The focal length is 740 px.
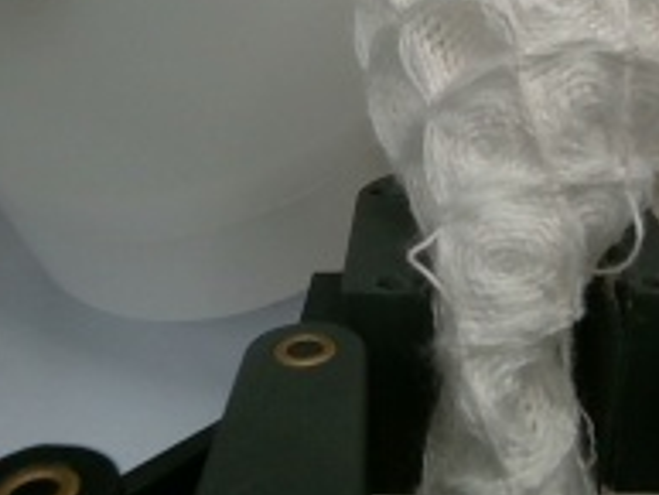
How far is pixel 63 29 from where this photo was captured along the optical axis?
11.3 centimetres

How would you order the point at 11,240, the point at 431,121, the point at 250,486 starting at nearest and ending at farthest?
the point at 250,486, the point at 431,121, the point at 11,240

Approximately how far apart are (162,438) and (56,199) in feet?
0.165

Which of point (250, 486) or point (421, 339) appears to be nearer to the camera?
point (250, 486)

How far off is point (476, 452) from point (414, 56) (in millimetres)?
42

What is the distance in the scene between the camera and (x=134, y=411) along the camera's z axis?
157 millimetres

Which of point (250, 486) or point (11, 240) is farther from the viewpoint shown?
point (11, 240)

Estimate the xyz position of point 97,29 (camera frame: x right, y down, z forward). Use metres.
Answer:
(-0.034, -0.032, 0.113)

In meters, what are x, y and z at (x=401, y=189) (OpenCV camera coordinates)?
(0.010, -0.008, 0.104)

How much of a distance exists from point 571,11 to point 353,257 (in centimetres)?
3.6

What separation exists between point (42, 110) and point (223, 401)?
66mm

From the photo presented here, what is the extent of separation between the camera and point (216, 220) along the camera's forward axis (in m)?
0.144

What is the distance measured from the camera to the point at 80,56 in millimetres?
116

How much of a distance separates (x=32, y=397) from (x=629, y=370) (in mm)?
127

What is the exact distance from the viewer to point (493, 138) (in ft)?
0.247

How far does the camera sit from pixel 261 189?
0.141m

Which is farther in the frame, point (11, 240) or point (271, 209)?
point (11, 240)

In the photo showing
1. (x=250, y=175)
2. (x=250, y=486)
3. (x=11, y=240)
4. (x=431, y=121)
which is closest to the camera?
(x=250, y=486)

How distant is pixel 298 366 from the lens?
0.072m

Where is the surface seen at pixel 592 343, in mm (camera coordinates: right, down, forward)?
(30, 11, 82)

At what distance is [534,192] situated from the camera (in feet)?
0.242

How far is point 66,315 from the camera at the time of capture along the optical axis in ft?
0.571
